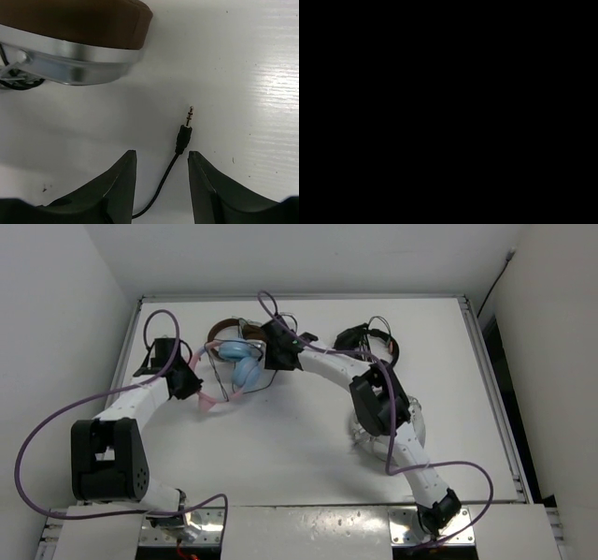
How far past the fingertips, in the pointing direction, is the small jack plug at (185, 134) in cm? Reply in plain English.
Ignoring sideways offset, the small jack plug at (185, 134) is ahead of the fingertips along the gripper's pointing direction by 1.8 cm.

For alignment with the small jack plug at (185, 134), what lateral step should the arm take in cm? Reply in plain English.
The lateral offset of the small jack plug at (185, 134) from the gripper fingertips is 1.5 cm to the right.

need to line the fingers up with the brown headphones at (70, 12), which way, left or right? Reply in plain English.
With the gripper as reference, the brown headphones at (70, 12) sit to the left.

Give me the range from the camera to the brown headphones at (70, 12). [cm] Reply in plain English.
In camera coordinates, the brown headphones at (70, 12) have a depth of 9.9 cm.

